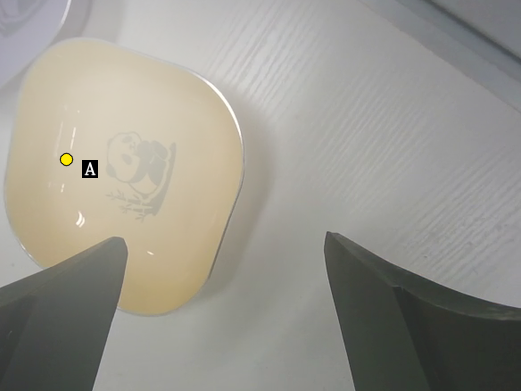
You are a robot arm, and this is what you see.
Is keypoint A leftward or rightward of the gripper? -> left
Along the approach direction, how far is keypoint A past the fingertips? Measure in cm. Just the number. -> 8.7
